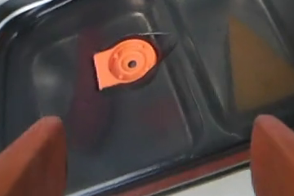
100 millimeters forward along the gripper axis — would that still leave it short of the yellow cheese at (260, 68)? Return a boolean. true
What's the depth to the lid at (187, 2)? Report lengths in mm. 318
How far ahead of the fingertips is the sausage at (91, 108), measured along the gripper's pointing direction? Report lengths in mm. 158
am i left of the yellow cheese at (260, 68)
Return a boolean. true
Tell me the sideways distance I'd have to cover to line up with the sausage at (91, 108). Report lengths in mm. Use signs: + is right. -47
